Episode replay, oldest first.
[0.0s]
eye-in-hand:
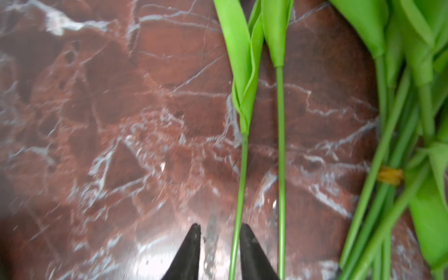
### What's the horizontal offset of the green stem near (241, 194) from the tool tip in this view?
2.1cm to the right.

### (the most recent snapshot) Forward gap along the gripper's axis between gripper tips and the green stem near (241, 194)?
3.7cm.

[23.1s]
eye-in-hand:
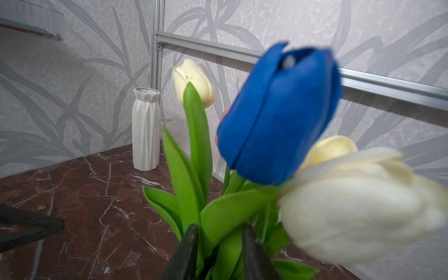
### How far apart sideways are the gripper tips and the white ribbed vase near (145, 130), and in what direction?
21.0cm to the left.

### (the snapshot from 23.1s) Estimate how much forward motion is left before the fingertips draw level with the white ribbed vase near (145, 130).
36.8cm.

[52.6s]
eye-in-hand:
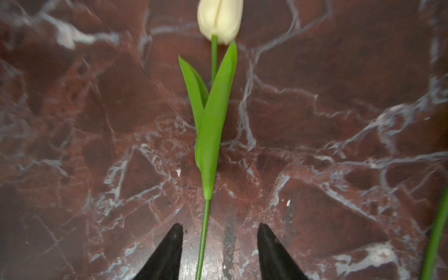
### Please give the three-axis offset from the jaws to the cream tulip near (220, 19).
0.4cm to the right; 11.3cm up; 9.4cm forward.

